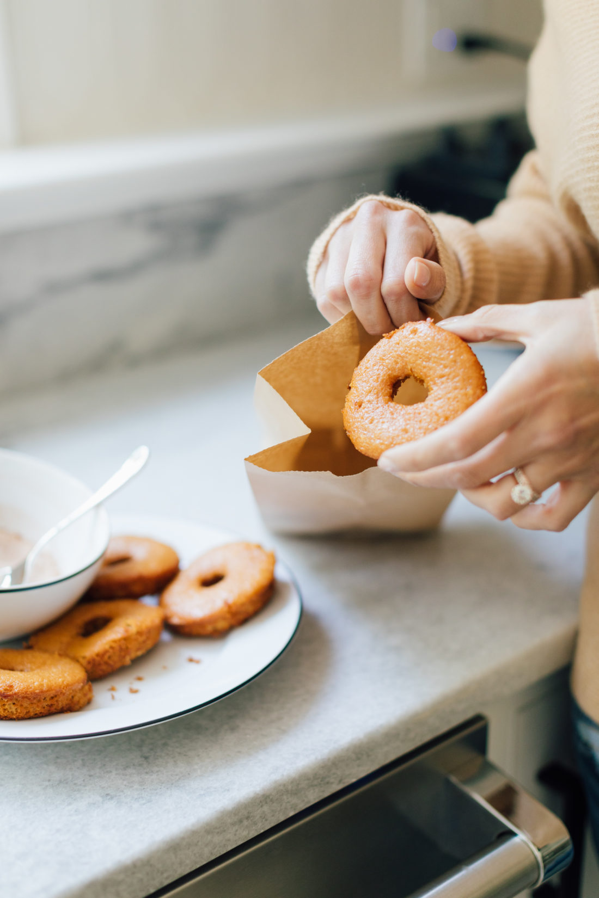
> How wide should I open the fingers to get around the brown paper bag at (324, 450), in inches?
4.6
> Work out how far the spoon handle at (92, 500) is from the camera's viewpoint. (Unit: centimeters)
72.3
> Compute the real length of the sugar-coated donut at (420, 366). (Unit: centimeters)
7.9
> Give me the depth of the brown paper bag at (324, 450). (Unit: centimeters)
71.6
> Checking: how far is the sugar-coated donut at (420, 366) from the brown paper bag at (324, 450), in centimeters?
11.6
